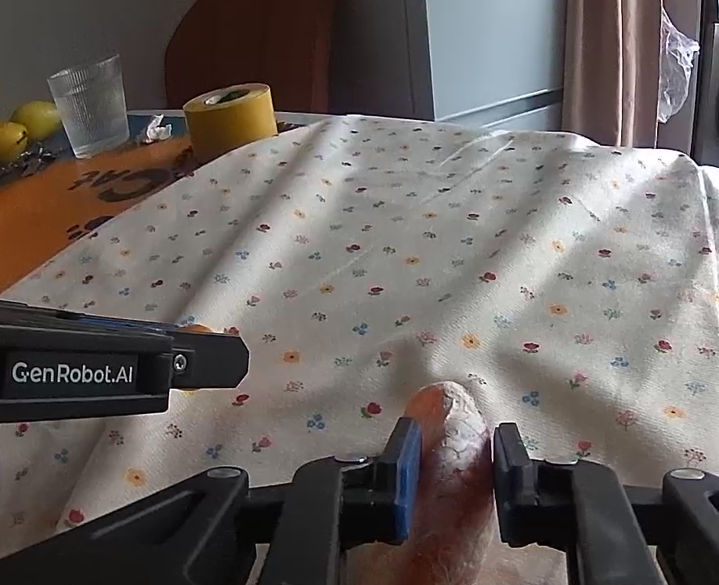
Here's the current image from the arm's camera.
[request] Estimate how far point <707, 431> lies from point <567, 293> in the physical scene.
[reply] The vector from point <567, 293> to point <707, 431> has a length of 103 mm.
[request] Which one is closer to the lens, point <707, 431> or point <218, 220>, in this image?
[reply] Out of point <707, 431> and point <218, 220>, closest to the camera is point <707, 431>.
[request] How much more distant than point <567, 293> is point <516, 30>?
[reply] From the viewpoint, point <516, 30> is farther than point <567, 293> by approximately 699 mm.
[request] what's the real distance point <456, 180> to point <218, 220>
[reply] As the crow flies, point <456, 180> to point <218, 220> is 163 mm.
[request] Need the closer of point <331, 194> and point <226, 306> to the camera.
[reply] In the comparison between point <331, 194> and point <226, 306>, the closer to the camera is point <226, 306>.
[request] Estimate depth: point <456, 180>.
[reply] From where the picture was taken, point <456, 180> is about 388 mm away.
